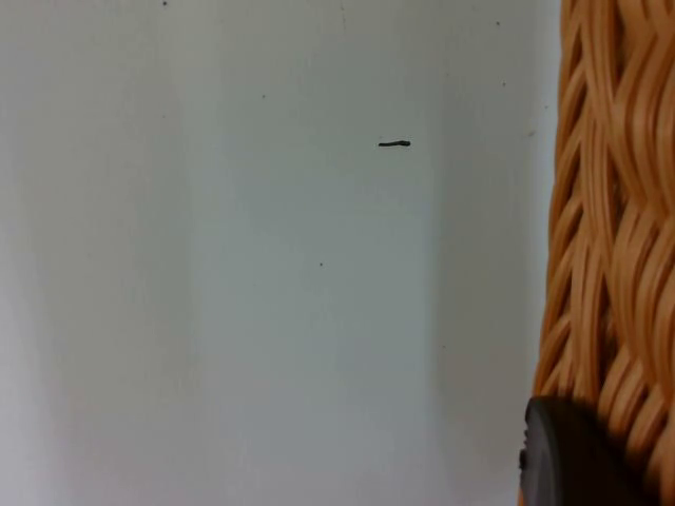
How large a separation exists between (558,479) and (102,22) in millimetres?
191

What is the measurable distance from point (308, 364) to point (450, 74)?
13.3 cm

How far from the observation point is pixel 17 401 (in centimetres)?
22.7

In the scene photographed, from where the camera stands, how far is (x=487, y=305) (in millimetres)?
301

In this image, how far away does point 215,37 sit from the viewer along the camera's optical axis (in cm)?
22.7

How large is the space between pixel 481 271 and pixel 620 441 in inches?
7.11

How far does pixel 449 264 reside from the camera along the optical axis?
28.6 cm

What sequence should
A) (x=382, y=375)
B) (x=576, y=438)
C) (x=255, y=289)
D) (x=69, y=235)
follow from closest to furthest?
1. (x=576, y=438)
2. (x=69, y=235)
3. (x=255, y=289)
4. (x=382, y=375)

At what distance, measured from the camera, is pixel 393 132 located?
0.856 ft

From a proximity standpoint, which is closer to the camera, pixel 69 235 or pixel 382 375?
pixel 69 235

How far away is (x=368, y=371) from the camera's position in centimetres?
28.2

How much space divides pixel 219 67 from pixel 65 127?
5.6cm

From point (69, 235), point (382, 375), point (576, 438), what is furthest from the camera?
point (382, 375)

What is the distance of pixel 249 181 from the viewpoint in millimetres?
242

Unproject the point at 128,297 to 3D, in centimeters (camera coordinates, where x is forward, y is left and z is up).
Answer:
(23.4, 7.7, -1.2)

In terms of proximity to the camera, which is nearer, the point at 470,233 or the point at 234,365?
the point at 234,365

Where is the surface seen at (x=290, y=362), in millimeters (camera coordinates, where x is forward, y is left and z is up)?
(266, 21, -40)

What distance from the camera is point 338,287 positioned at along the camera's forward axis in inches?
10.51

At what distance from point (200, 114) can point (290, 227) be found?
0.054 meters

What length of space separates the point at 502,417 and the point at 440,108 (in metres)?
0.154

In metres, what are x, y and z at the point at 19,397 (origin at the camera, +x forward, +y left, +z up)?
(0.227, 0.112, -0.046)

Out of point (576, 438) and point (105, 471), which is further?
point (105, 471)

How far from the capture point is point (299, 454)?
277mm
